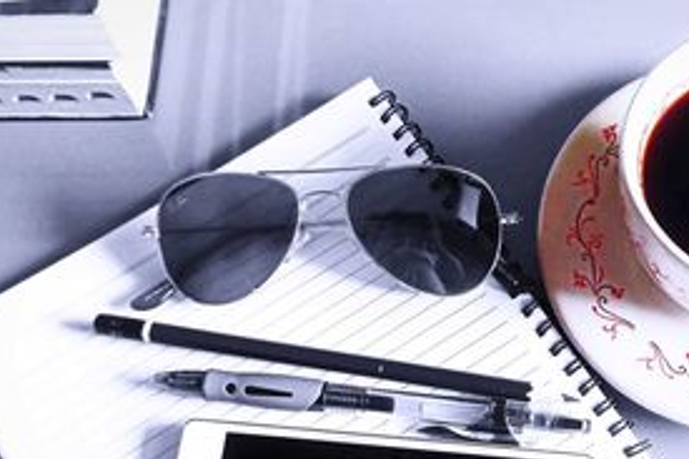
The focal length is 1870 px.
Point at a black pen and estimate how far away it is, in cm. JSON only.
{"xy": [311, 354], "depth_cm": 63.8}
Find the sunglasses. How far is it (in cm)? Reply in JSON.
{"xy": [276, 219], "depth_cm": 64.8}
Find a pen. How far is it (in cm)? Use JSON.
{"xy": [372, 400], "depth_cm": 63.2}
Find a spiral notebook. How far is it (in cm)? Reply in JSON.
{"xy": [329, 299], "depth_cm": 64.7}
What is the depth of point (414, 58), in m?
0.680
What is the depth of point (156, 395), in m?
0.639
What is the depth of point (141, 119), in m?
0.673
